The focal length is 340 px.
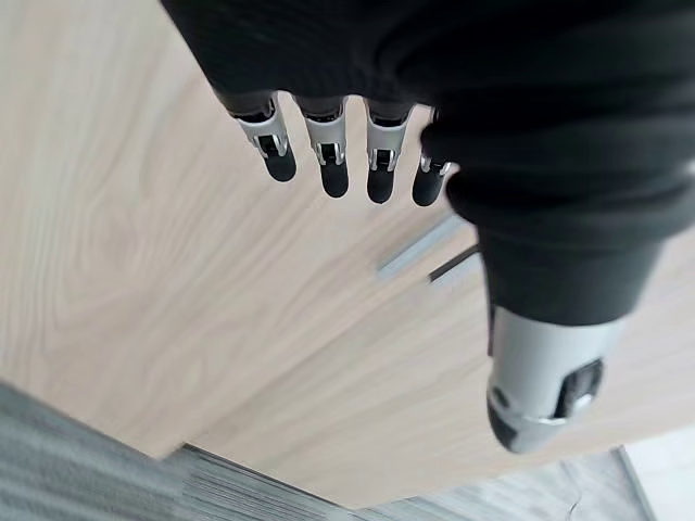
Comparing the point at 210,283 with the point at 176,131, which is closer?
the point at 176,131

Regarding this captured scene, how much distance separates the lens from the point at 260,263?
0.34 metres

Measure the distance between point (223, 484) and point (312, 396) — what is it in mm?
363

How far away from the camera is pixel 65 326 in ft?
1.36

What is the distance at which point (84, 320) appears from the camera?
15.98 inches

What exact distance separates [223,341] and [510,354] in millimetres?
402

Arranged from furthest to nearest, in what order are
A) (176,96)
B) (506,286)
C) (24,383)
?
1. (24,383)
2. (176,96)
3. (506,286)

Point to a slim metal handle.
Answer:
[418, 243]

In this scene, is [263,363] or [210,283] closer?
[210,283]

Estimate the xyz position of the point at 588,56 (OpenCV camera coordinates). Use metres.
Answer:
(0.028, -0.027, 0.041)

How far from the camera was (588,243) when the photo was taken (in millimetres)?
55

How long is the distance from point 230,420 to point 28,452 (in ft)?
0.95

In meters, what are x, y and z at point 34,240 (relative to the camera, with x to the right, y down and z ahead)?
(-0.315, -0.038, 0.331)

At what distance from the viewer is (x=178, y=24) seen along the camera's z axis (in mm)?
64

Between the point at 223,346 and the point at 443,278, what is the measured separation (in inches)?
11.26

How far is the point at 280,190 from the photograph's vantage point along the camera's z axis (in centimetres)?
27.9

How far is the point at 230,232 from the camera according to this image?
0.31 metres

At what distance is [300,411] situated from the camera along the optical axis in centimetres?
52.7
